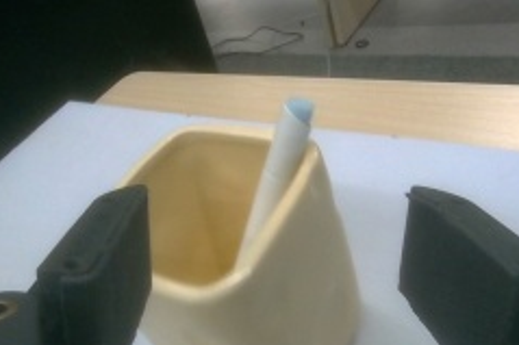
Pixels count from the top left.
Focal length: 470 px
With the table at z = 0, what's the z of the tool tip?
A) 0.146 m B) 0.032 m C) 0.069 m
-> A
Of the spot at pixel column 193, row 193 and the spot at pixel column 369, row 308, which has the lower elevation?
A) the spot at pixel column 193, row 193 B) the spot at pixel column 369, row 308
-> B
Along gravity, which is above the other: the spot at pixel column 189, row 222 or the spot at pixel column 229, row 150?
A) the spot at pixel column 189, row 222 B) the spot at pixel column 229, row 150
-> B
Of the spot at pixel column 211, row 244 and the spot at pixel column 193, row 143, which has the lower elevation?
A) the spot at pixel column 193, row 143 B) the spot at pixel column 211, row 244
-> B
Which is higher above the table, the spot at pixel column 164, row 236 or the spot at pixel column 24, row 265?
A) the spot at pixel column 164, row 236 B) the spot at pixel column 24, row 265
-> A
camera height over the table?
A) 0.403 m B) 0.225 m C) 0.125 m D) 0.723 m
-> B
